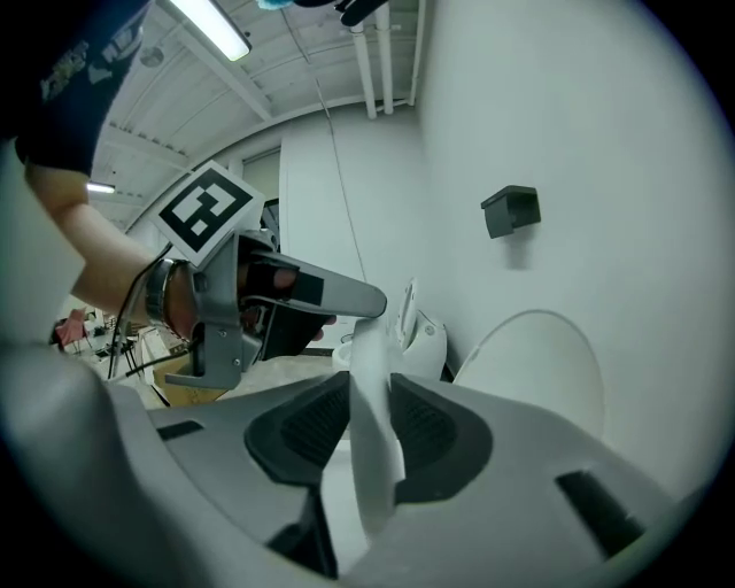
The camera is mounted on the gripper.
Q1. Looking at this photo, is the surface at (230, 198) farther from the camera than the surface at (397, 211)? (yes/no)
A1. No

Q2. Looking at this photo, is the surface at (270, 257) farther from the camera than the surface at (509, 303)? (yes/no)
A2. No

Q3. Looking at this photo, is the surface at (284, 312) farther from the camera than the surface at (240, 171)? (yes/no)
A3. No

Q4. How far back from the lens is the surface at (339, 320)?
A4. 169.0 cm

Q5. I need the actual distance from the surface at (270, 257) to the surface at (339, 320), not the on-screen one.
A5. 164.5 cm

